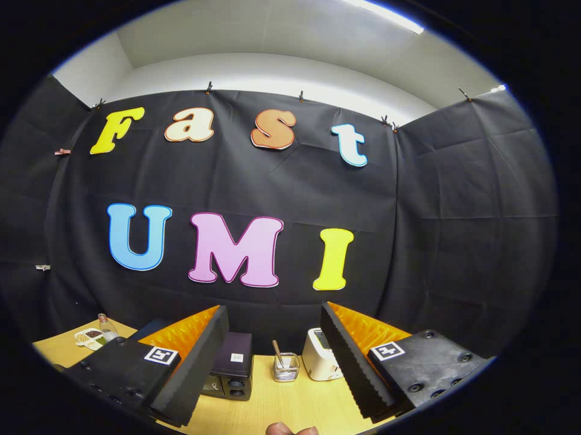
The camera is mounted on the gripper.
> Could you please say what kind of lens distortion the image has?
Strong fisheye distortion
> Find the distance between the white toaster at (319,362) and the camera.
~0.421 meters.
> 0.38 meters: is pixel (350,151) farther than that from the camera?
Yep.
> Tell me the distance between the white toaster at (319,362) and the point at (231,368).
~0.266 meters.
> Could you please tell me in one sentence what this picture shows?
It is a fisheye view past two gripper jaws towards a wooden table with a few objects on it, in front of a black cloth backdrop with colourful letters spelling "Fast UMI".
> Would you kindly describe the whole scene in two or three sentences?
A black cloth hangs behind a light wooden table, decorated with large colourful letters that read "Fast UMI". On the table are a black box-shaped device, a clear container with something standing in it, and a white appliance, with a few more items off to the left. Two gripper jaws with orange inner parts and black-and-white markers reach in from the bottom of the view.
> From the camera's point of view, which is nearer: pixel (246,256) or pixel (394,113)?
Pixel (246,256).
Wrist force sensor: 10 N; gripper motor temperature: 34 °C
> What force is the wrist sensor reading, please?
10 N
